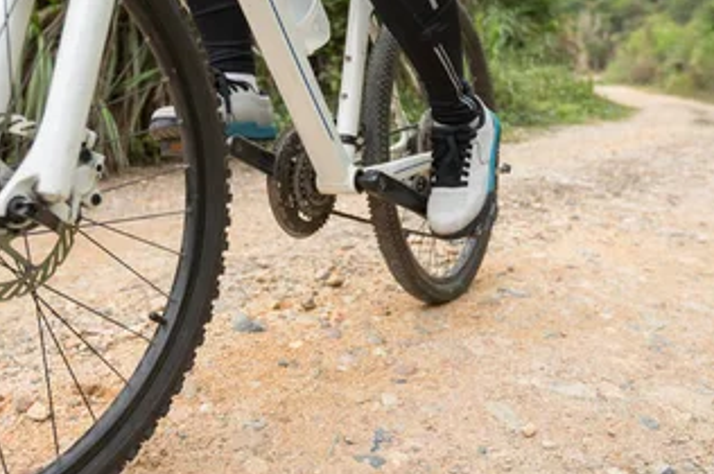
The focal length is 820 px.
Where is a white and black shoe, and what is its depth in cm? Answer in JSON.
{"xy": [464, 174], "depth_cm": 125.9}
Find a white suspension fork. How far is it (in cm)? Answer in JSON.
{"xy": [80, 48], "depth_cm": 74.3}
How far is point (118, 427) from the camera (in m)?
0.829
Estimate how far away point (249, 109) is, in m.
1.093
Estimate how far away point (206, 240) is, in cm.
88.8
